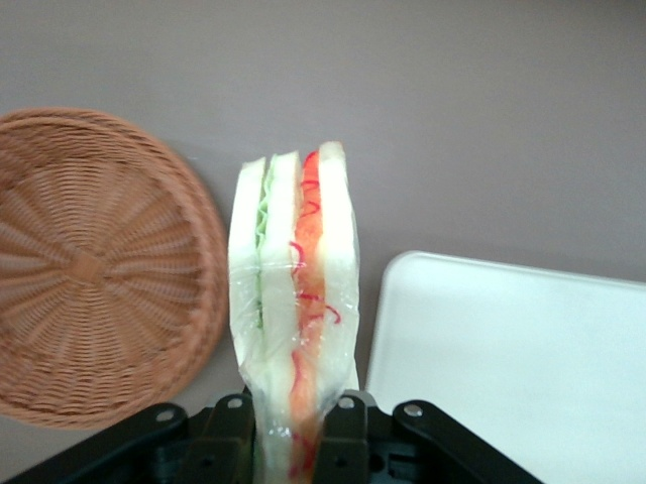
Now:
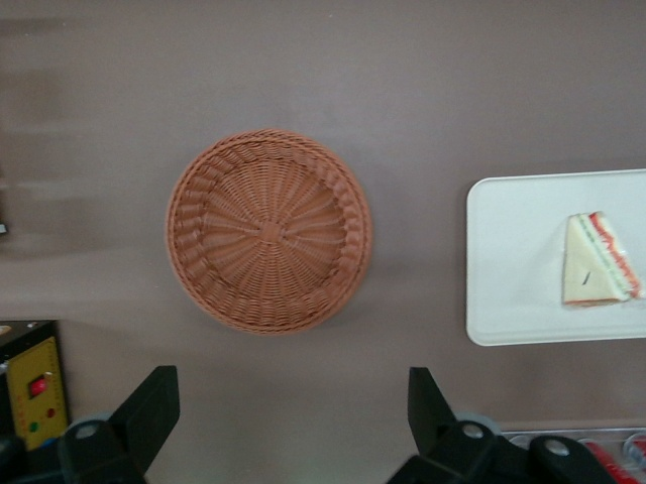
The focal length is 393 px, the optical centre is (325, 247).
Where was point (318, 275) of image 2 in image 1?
[151, 344]
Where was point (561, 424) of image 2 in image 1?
out of view
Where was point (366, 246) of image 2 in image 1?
[217, 319]
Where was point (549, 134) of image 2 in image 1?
[511, 209]
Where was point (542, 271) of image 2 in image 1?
[472, 394]
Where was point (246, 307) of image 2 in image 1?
[29, 372]
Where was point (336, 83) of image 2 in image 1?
[230, 74]
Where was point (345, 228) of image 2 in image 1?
[199, 283]
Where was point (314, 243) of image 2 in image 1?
[152, 296]
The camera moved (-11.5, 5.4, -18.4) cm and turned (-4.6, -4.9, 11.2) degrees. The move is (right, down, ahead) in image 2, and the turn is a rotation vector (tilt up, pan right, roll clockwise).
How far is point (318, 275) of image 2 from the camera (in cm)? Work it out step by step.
Same point in image 1: (151, 344)
Lens distortion: small
Without the rotation = (151, 344) rotated by (4.6, 4.9, -11.2) degrees = (210, 336)
Disparity in x = 210 − 318 = -108 px
Pixels from centre = 210 − 325 = -115 px
Depth = (focal length × move right − pixels from centre × move ahead) / disparity = (393 × (-11.5) − (-115) × (-18.4)) / (-108) = (-4519.5 − 2116) / (-108) = -6635.5 / (-108) = 61.4 cm
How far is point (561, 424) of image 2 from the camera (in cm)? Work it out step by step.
Same point in image 1: out of view, so can't triangulate
Depth by eye ≈ 65.2 cm
